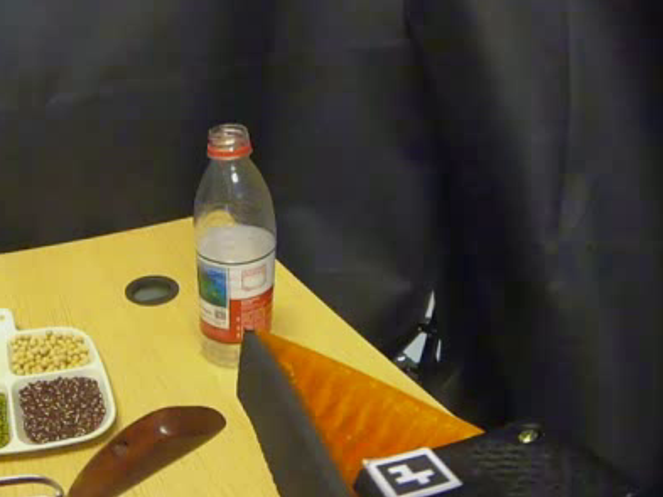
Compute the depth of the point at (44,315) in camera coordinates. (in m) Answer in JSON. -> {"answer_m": 0.444}
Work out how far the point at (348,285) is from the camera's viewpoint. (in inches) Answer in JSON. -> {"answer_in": 30.0}
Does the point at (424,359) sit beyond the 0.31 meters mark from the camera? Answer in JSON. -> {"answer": true}
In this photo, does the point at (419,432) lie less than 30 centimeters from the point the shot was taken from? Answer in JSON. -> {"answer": true}
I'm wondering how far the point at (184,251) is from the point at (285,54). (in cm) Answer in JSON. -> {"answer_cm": 32.9}
